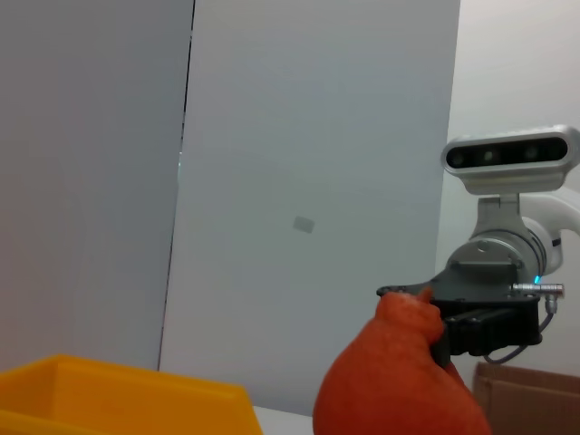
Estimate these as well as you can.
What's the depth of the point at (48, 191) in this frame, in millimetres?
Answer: roughly 558 mm
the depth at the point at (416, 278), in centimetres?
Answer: roughly 82.8 cm
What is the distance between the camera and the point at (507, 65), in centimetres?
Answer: roughly 212.9 cm
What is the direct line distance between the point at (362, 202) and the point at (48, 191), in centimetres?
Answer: roughly 45.0 cm
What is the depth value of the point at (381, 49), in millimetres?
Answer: roughly 836 mm
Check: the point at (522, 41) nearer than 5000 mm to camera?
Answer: yes
